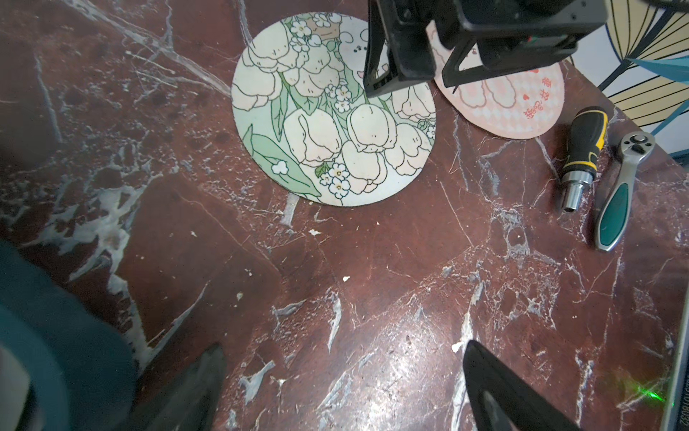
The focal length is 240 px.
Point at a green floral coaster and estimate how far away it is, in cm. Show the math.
Location: (343, 147)
Edges: (255, 37), (404, 186)
Size in the image = √((404 − 255)² + (186 − 37)²) = 211 px
Actual size ≈ 17.7 cm
Depth = focal length × actual size / size in the image = 240 × 17.7 / 211 = 20.1 cm
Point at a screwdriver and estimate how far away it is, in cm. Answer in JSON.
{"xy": [587, 130], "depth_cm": 24.4}
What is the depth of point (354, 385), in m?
0.17
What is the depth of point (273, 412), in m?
0.15
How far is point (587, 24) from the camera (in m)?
0.12
